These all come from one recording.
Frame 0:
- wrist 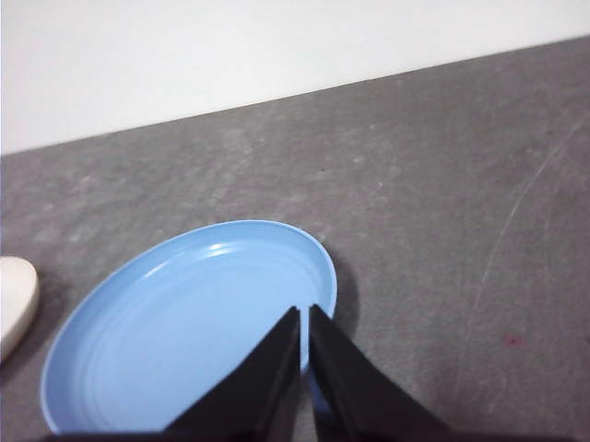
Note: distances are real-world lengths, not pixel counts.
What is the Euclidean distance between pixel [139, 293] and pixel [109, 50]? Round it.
About 21 in.
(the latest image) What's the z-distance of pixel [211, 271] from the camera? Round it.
Looks like 14 in.
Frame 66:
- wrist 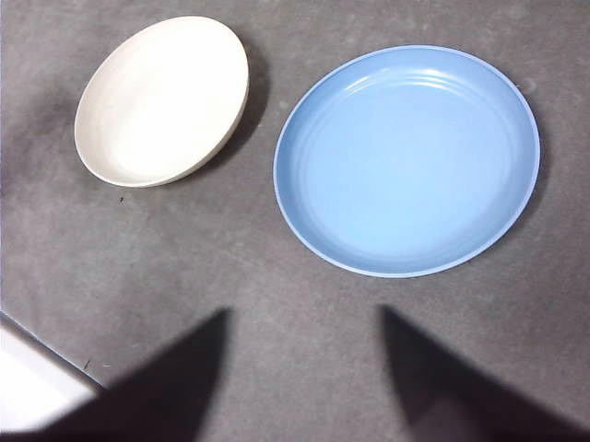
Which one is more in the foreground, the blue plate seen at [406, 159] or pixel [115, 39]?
That's the blue plate seen at [406, 159].
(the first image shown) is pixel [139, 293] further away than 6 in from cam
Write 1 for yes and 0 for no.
1
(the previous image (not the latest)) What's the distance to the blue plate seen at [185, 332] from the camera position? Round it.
12 in or so.
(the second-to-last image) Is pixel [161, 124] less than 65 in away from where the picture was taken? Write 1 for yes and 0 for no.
1
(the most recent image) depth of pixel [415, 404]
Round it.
The camera is 4 in from pixel [415, 404].
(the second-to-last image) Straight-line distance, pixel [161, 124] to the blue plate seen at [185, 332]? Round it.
Estimated: 22 in.
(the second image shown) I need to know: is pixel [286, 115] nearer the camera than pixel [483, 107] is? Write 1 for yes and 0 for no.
0
